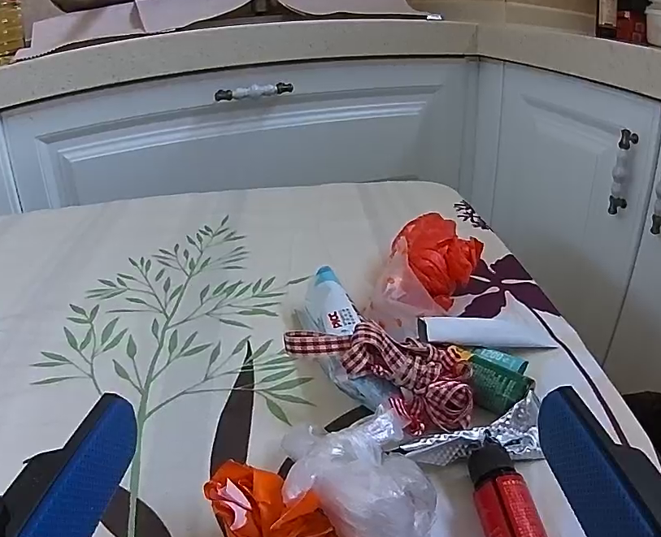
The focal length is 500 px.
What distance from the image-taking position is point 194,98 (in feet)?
2.281

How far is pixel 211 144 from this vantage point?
0.740 meters

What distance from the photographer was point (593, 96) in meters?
0.607

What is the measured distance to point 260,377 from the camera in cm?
28.1

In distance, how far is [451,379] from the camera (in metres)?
0.232

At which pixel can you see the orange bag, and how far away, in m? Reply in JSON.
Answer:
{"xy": [280, 535], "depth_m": 0.159}

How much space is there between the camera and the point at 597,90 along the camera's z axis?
1.958ft

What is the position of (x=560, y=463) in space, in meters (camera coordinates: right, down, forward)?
(0.052, 0.044, 0.098)

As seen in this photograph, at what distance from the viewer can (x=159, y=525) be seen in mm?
191

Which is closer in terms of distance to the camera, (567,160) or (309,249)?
(309,249)

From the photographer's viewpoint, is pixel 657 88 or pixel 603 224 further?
pixel 603 224

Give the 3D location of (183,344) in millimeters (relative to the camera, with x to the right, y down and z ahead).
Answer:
(-94, 49, 308)

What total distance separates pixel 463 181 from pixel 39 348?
0.821 m

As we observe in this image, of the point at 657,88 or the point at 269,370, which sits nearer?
the point at 269,370

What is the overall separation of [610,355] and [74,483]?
77.6cm

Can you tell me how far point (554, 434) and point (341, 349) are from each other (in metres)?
0.146

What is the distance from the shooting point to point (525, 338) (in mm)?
286

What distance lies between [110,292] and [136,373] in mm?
109
